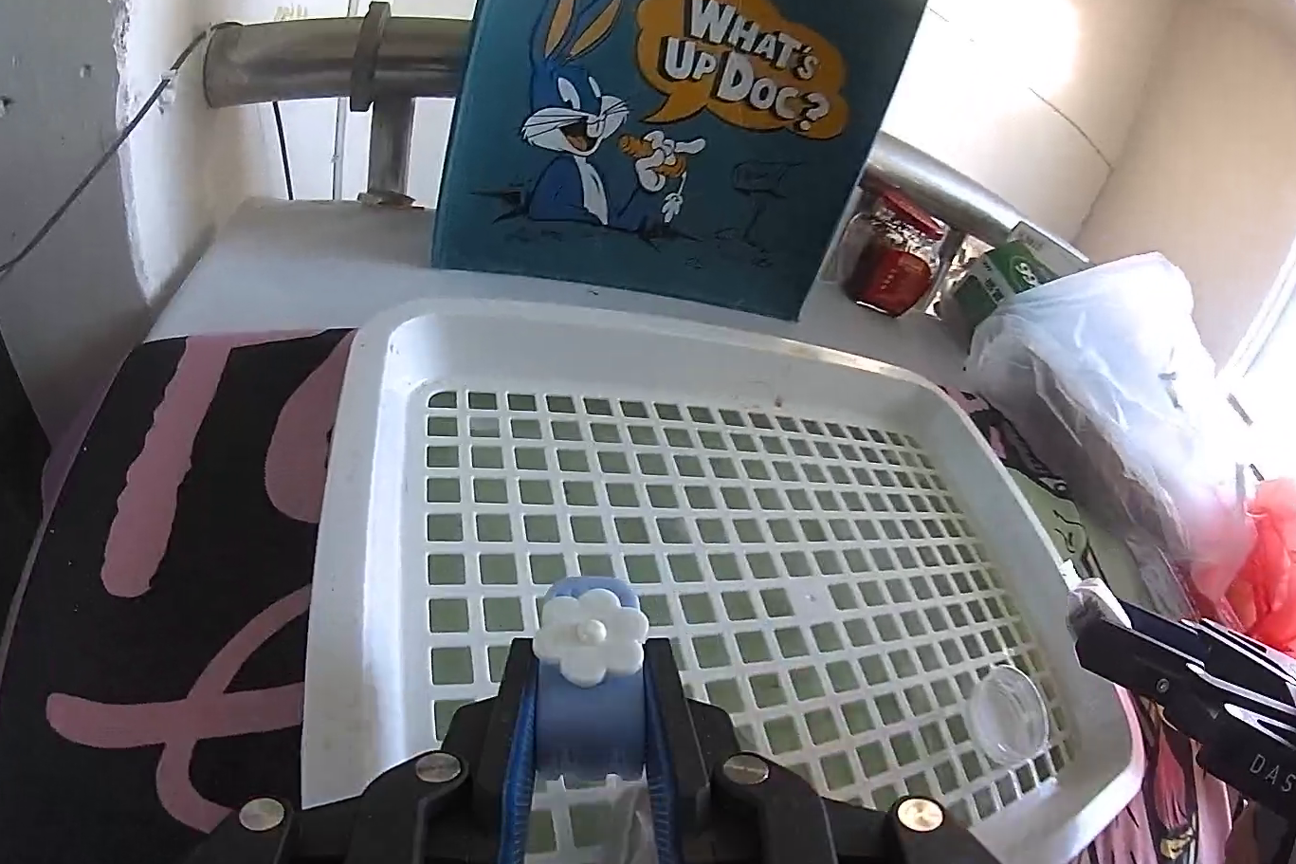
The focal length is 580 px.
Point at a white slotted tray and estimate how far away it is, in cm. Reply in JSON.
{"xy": [805, 514], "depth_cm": 22.8}
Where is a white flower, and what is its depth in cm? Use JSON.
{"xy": [589, 634], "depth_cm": 10.3}
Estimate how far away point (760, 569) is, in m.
0.203
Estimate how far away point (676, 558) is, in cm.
19.7
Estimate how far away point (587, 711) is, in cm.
9.8
